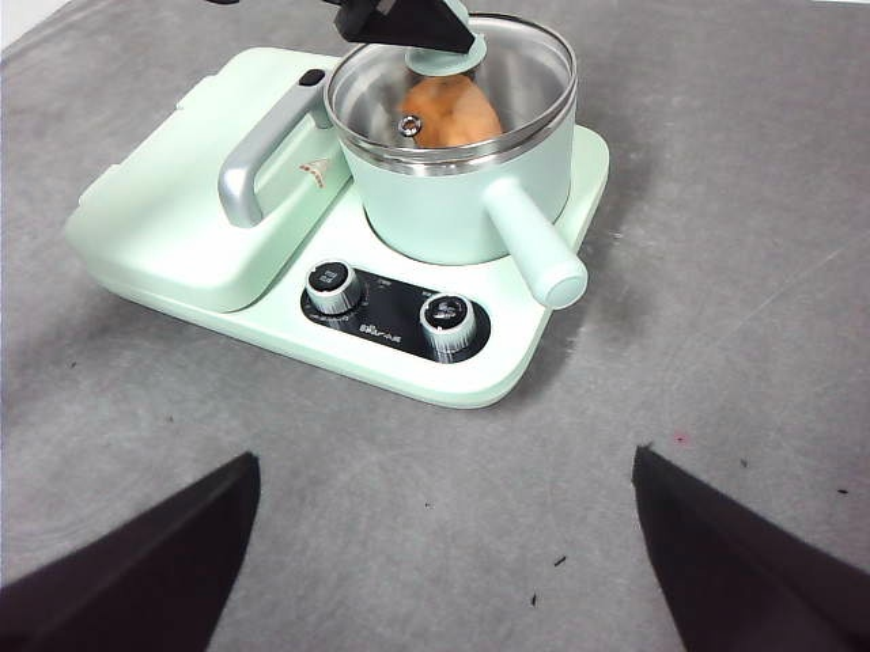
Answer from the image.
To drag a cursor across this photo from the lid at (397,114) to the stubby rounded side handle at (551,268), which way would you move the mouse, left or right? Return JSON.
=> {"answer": "right"}
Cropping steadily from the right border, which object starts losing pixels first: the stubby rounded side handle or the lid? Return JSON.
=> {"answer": "the stubby rounded side handle"}
